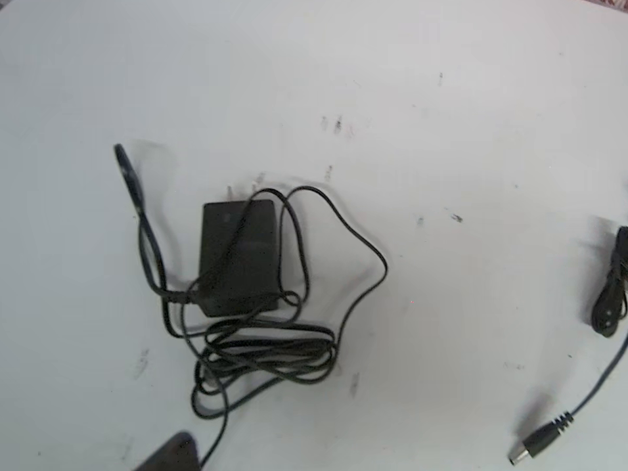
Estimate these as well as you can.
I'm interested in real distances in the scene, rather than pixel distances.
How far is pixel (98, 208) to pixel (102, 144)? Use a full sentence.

Measured point to point, pixel (98, 208) and pixel (102, 144) are 41 mm apart.

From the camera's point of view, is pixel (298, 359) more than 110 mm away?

Yes

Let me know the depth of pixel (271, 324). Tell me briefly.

The camera is separated from pixel (271, 324) by 235 mm.

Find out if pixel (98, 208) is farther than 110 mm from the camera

Yes

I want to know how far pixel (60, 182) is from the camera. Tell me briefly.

The camera is separated from pixel (60, 182) by 281 mm.

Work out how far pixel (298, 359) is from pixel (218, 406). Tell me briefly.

Pixel (298, 359) and pixel (218, 406) are 40 mm apart.

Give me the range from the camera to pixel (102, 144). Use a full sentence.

From where the picture was taken, pixel (102, 144) is about 292 mm away.

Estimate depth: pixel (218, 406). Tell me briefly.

In camera coordinates, pixel (218, 406) has a depth of 226 mm.

